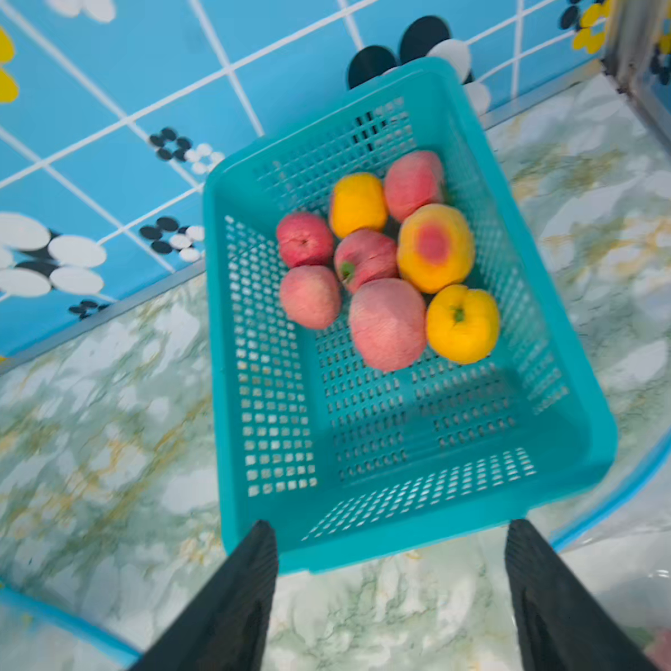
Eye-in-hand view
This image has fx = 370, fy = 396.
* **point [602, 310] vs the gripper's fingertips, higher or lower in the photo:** Higher.
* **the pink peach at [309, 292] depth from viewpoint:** 14.1 in.
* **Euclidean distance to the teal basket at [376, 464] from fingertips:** 10.2 in.
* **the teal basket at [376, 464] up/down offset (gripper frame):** Down by 6.8 in.
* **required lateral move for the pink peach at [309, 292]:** Left.
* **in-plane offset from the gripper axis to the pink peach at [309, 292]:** Left by 2.8 in and down by 1.7 in.
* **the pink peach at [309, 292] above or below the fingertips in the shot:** Above.
